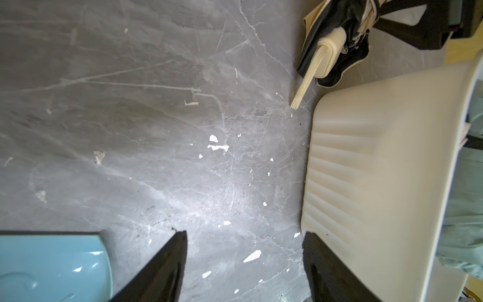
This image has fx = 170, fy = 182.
How far away along the pointing direction is the white oblong plastic storage box seen at column 388, row 126 from the gripper fingertips?
Answer: 7.5 cm.
Gripper-to-white oblong plastic storage box seen at column 388, row 126 alignment offset, please.
Answer: Right by 12.6 cm; up by 3.7 cm.
